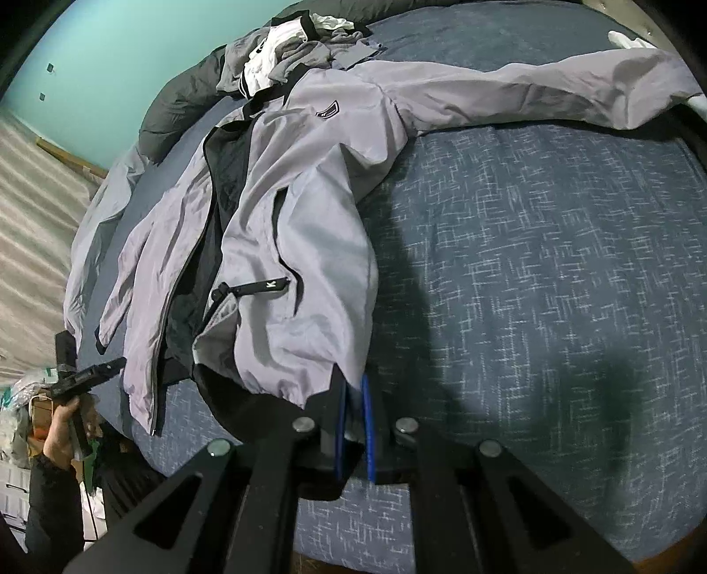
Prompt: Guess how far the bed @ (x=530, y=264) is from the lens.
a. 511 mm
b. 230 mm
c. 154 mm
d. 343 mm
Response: c

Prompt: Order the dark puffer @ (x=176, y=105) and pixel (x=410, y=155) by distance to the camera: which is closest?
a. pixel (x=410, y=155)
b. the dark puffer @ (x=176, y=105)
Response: a

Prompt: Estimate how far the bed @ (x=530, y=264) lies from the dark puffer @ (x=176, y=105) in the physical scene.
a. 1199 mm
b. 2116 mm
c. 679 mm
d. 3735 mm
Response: a

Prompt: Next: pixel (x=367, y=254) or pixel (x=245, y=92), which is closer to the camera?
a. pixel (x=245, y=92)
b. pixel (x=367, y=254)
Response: b

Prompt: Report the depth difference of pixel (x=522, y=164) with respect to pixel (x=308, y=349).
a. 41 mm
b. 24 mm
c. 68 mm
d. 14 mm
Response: a

